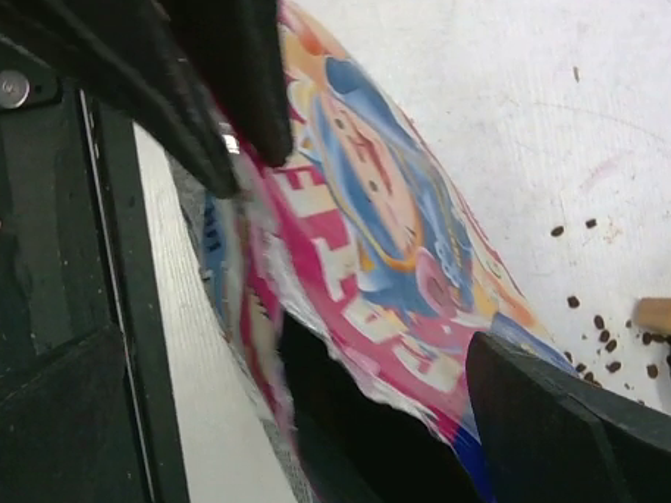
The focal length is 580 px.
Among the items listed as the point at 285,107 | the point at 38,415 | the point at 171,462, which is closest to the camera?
the point at 38,415

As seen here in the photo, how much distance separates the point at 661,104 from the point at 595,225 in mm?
107

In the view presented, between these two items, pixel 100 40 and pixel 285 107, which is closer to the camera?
pixel 100 40

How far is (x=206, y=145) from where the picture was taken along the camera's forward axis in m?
0.132

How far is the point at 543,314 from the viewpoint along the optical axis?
17.32 inches

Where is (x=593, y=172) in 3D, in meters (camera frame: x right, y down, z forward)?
(0.196, -0.060, 0.450)

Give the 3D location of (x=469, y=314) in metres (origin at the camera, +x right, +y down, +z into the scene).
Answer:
(0.056, 0.027, 0.246)

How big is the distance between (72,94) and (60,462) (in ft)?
1.338

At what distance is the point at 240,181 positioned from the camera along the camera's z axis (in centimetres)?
15.0

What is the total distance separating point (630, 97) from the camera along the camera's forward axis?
456 mm

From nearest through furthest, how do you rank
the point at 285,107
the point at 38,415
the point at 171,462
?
1. the point at 38,415
2. the point at 285,107
3. the point at 171,462

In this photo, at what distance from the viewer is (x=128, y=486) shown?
1.390 feet

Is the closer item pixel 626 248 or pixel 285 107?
pixel 285 107

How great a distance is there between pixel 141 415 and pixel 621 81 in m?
0.450

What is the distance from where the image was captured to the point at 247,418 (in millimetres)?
430

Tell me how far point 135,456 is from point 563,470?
400mm

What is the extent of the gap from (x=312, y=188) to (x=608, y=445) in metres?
0.117

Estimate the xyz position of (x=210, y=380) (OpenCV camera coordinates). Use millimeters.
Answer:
(-95, 98, 433)

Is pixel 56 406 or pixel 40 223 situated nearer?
pixel 56 406

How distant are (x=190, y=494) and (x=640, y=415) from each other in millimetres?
400

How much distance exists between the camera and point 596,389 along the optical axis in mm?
105

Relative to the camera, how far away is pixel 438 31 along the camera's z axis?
45.7cm

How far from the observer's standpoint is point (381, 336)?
16.7cm
